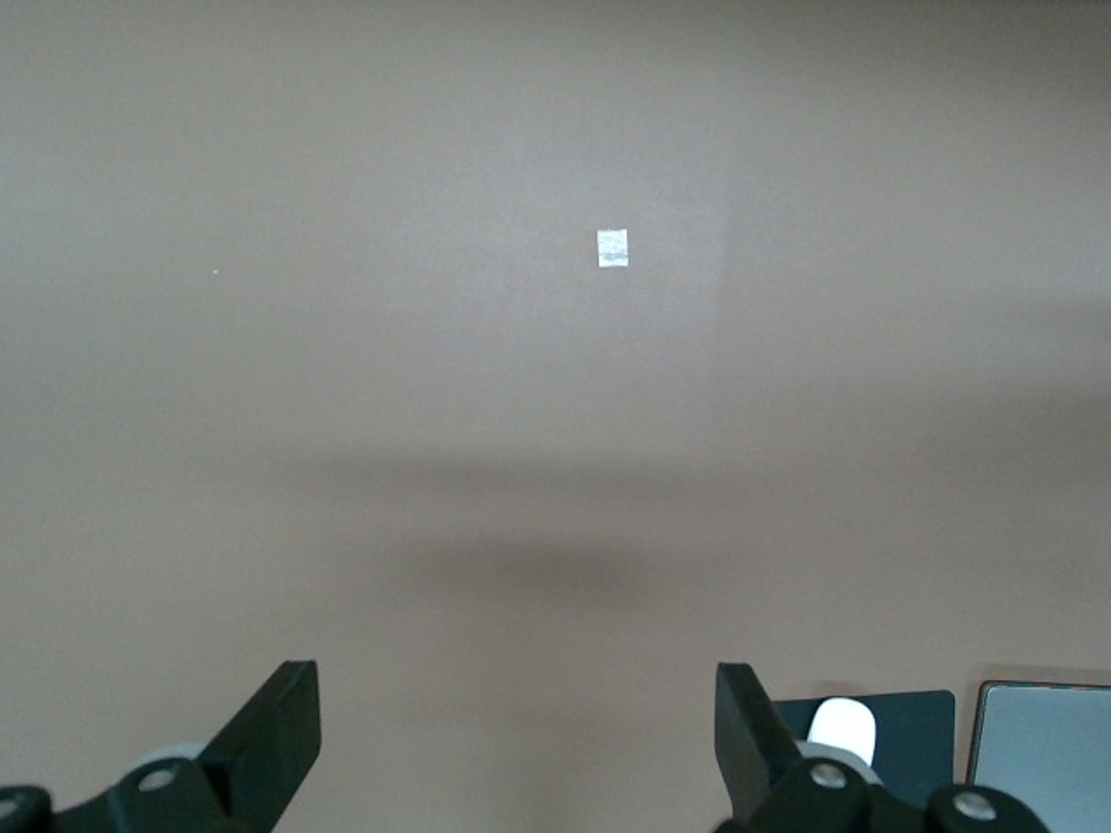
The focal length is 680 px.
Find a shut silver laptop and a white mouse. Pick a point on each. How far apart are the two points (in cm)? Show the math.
Shut silver laptop: pixel (1044, 755), depth: about 60.8 cm
White mouse: pixel (839, 721), depth: about 59.7 cm
Gap across the image: about 19.5 cm
Depth gap = 60.8 - 59.7 = 1.1 cm
Straight-line distance = sqrt(gap across the image^2 + depth gap^2) = sqrt(19.5^2 + 1.1^2) = 19.5 cm
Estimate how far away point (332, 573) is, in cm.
58.5
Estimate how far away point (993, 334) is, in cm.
56.5
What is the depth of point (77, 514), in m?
0.575
